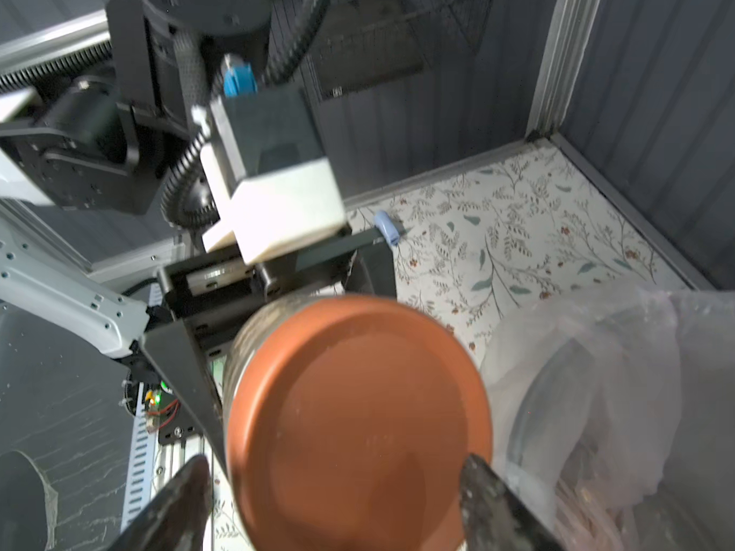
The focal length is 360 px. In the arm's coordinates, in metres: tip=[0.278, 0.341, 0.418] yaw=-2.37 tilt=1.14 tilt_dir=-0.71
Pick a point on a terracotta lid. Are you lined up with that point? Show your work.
Terracotta lid: pixel (360, 415)
Spot straight below the gripper: (341, 477)
Offset right in the picture ≈ 0.007 m
Offset up in the picture ≈ 0.013 m
Picture right, in the arm's axes = (cos(yaw), sin(yaw)) = (cos(-2.37), sin(-2.37)) = (-0.717, -0.697)
Picture up, in the arm's axes = (-sin(yaw), cos(yaw)) = (0.697, -0.717)
Move = offset right · picture right + offset up · picture up = 0.007 · (-0.717, -0.697) + 0.013 · (0.697, -0.717) = (0.004, -0.014) m
Goal = tip + move = (0.278, 0.341) + (0.004, -0.014) = (0.282, 0.327) m
Distance to move = √(0.004² + (-0.014)²) = 0.015 m
Lined up (within 0.02 m)? 0.015 < 0.02, so yes
